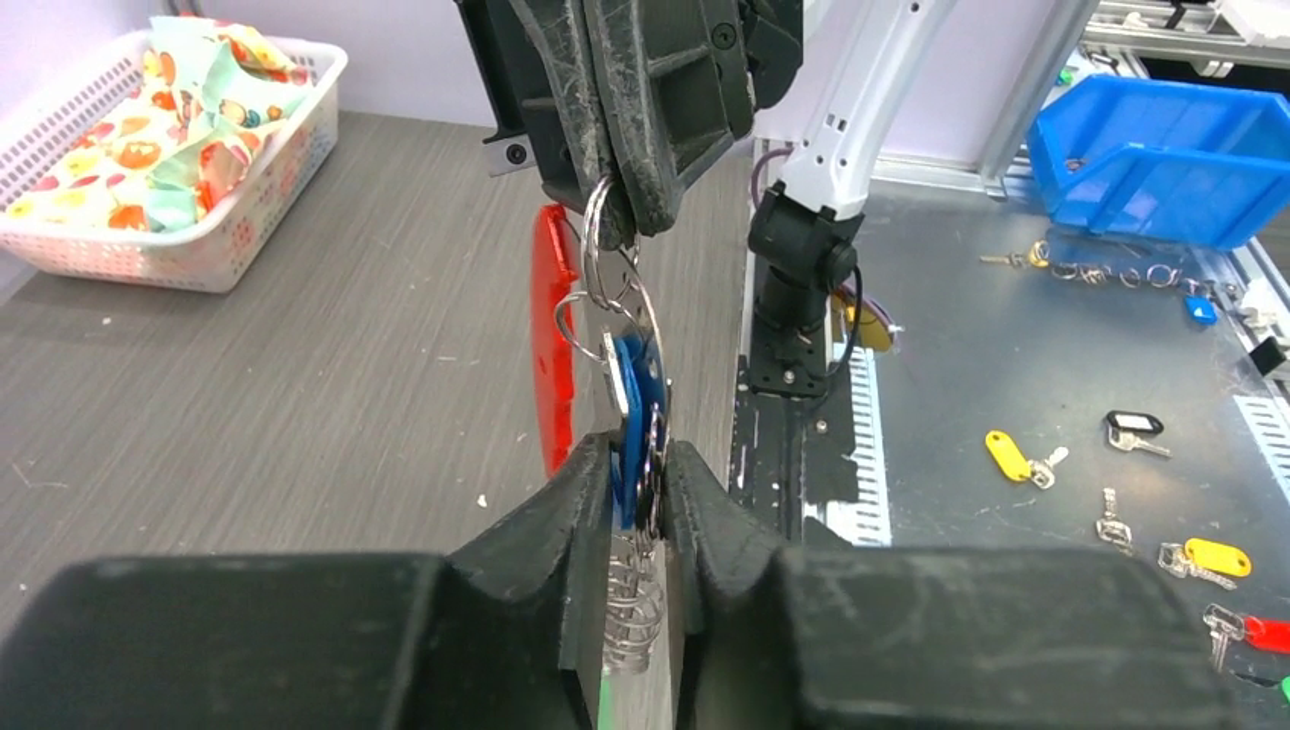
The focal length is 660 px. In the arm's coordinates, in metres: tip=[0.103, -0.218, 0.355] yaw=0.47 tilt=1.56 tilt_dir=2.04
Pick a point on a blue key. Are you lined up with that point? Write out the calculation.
Blue key: at (632, 399)
Where the gripper would land if it went straight down: (633, 447)
Offset right in the image ≈ -0.001 m
Offset up in the image ≈ -0.004 m
Image right, in the arm's axes = (cos(yaw), sin(yaw)) = (cos(0.47), sin(0.47)) = (0.892, 0.453)
Image up, in the arm's axes = (-sin(yaw), cos(yaw)) = (-0.453, 0.892)
Move = offset right × image right + offset up × image up = -0.001 × (0.892, 0.453) + (-0.004) × (-0.453, 0.892) = (0.001, -0.004) m
Target = tip + move = (0.103, -0.218) + (0.001, -0.004) = (0.104, -0.222) m
Distance to move = √(0.001² + (-0.004)²) = 0.004 m
Lined up (within 0.02 m)? 0.004 < 0.02, so yes
